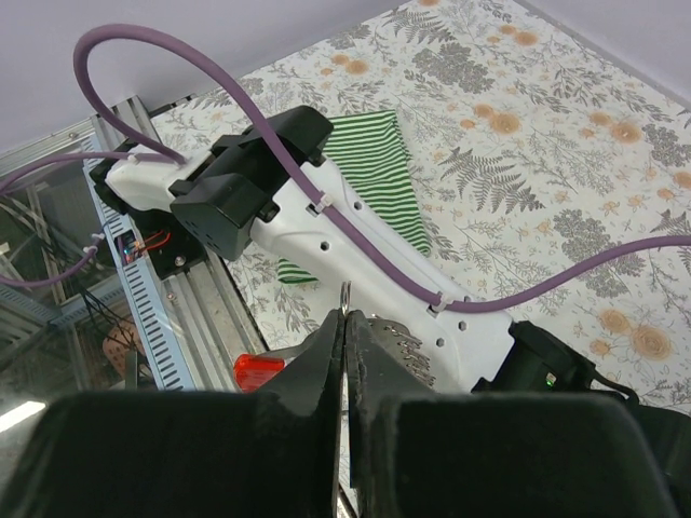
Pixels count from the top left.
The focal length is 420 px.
Q: Estimate the camera's range to the spot at pixel (383, 45).
A. 56.6 in
B. 8.7 in
C. 16.2 in
D. 30.3 in
A: D
Q: Report the point-to-point distance between the spot at pixel (383, 45) and the spot at pixel (175, 289).
A. 11.5 in
B. 43.1 in
C. 22.3 in
A: C
Q: Figure out whether the spot at pixel (175, 289) or the spot at pixel (353, 326) is nearer the camera.
A. the spot at pixel (175, 289)
B. the spot at pixel (353, 326)
A: B
Q: how far away is the spot at pixel (285, 343) from the camera in this shot
A. 60.1 in
B. 28.8 in
C. 20.0 in
D. 41.6 in
A: C
Q: How far into the scene is the spot at pixel (208, 352), counting from the camera?
A. 40.5 in
B. 9.9 in
C. 20.1 in
D. 81.7 in
A: C
Q: Along the viewing direction, how far away is the spot at pixel (497, 226)?
A. 22.0 in
B. 38.5 in
C. 12.5 in
D. 67.6 in
A: A
Q: What's the range from the camera to the spot at pixel (489, 423)?
A. 1.3 in
B. 2.0 in
A: A
